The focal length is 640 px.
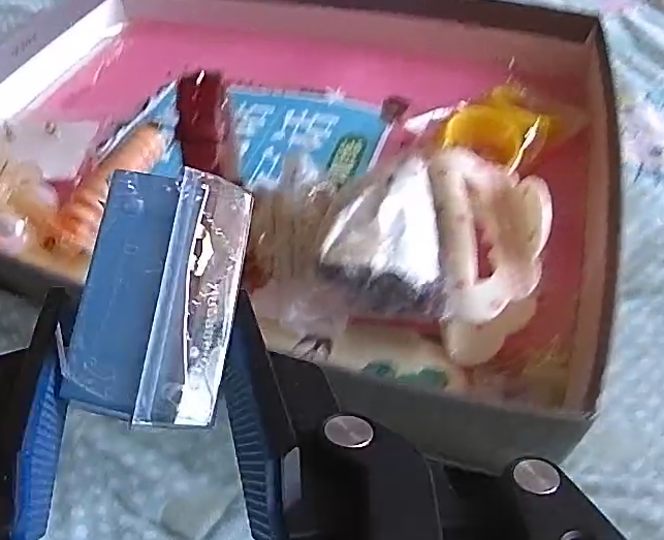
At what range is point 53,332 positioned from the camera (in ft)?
0.318

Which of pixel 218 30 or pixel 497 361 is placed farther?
pixel 218 30

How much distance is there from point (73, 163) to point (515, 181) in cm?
18.5

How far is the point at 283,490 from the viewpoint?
0.081m

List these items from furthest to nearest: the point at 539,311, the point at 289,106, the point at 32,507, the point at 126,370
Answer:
the point at 289,106 → the point at 539,311 → the point at 126,370 → the point at 32,507

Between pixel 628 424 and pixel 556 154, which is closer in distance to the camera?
pixel 628 424

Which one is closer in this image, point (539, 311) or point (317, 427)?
point (317, 427)

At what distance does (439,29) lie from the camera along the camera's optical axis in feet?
1.056

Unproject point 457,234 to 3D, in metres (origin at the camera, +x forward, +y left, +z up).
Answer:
(0.207, -0.042, 0.010)

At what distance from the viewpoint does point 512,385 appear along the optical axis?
0.201m

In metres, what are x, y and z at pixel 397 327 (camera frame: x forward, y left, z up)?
(0.217, -0.023, -0.020)

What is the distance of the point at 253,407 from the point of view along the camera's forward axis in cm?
9.4

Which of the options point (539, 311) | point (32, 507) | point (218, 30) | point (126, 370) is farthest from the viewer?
point (218, 30)

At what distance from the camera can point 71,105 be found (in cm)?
31.1

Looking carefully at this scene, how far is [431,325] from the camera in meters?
0.217

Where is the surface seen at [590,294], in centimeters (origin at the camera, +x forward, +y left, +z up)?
(20.7, -9.0, -1.2)

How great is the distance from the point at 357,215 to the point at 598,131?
13.3 centimetres

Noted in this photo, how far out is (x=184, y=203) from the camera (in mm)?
104

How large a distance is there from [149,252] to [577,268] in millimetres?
179

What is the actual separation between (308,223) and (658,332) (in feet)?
0.449

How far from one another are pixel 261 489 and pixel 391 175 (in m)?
0.149

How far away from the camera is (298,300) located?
20.0cm

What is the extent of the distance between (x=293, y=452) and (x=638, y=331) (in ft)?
0.574
